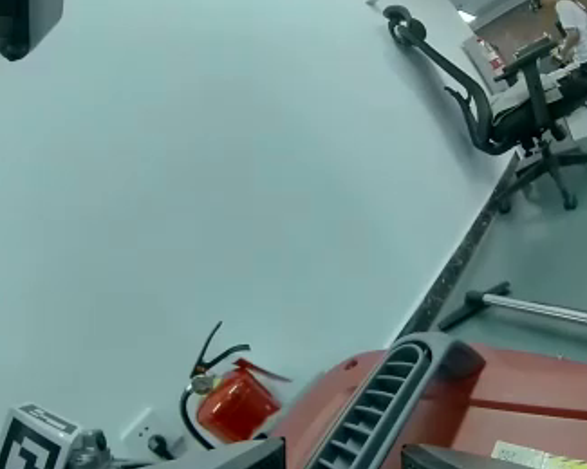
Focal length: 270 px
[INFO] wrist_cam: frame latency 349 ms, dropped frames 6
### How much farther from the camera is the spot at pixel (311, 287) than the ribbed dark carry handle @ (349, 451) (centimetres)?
About 57.7 centimetres further away.

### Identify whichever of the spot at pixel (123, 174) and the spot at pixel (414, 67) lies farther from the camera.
Probably the spot at pixel (414, 67).

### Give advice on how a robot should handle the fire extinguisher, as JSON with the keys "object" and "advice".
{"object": "fire extinguisher", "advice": "Support it firmly, keep it upright when moving it, and avoid squeezing the lever or pulling on the hose."}

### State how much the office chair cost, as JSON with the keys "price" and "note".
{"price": null, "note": "The chair's price can't be told from the photo."}

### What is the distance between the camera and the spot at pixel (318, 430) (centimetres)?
Its depth is about 14.0 centimetres.

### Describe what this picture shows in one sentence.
A tilted view of a room shows a red case with a ribbed dark handle, a red fire extinguisher by a pale wall, and a black office chair with a person partly visible near the top right corner.

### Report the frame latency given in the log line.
349 ms

